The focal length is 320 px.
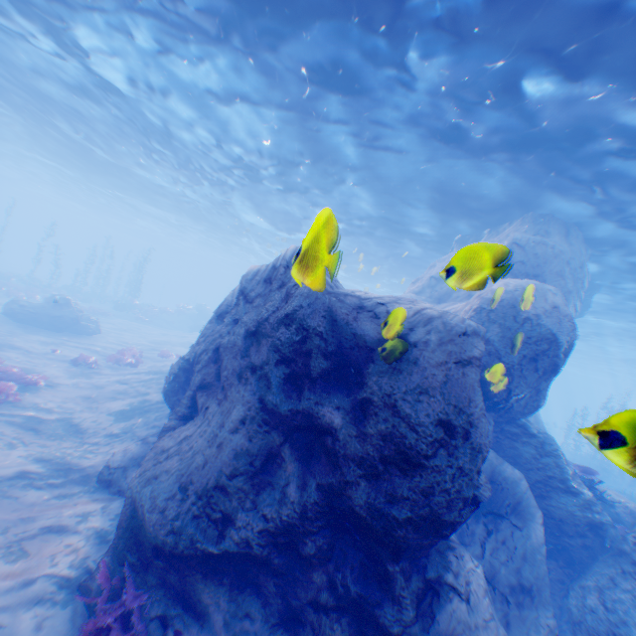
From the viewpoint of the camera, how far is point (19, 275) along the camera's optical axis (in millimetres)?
38156

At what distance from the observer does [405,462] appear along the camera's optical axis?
4402 mm

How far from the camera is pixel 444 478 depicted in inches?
172

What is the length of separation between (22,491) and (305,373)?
7151mm

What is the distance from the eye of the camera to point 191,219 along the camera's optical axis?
36500mm

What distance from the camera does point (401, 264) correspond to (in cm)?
2731

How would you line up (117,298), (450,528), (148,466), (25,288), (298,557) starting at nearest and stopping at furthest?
1. (450,528)
2. (298,557)
3. (148,466)
4. (25,288)
5. (117,298)

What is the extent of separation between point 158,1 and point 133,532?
1288 cm

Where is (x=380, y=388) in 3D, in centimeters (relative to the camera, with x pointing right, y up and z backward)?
(94, -107, -484)

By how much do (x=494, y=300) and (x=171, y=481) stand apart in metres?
7.10

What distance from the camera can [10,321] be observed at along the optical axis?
63.8 ft

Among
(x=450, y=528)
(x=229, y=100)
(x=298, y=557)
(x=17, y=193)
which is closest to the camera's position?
(x=450, y=528)

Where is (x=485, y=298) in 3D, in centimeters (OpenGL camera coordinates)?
(451, 52, -857)

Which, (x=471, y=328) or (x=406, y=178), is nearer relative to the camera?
(x=471, y=328)

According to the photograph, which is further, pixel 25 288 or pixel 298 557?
pixel 25 288

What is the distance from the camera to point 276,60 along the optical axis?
9.54 meters

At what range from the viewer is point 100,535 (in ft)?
20.4

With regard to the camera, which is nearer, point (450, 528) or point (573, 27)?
point (450, 528)

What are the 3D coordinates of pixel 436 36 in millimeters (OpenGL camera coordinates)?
(2742, 6506, -7344)

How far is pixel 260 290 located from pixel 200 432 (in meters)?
3.07

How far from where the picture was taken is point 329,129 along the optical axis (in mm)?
12047

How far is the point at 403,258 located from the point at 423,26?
18.8 meters

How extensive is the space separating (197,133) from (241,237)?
2187 cm
